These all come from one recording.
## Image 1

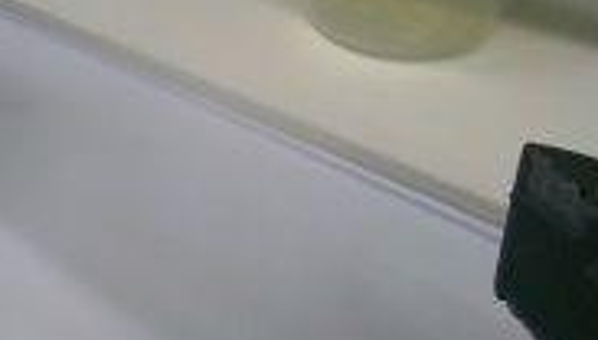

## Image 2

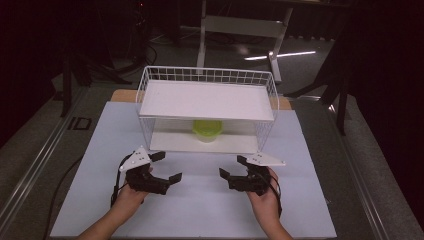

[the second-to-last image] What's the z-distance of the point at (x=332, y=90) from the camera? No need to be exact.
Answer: 0.25 meters.
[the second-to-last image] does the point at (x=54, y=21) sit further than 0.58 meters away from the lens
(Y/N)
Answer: N.
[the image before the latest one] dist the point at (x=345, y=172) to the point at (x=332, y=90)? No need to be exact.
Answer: 0.03 meters.
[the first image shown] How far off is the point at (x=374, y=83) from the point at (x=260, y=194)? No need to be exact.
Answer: 0.06 meters.
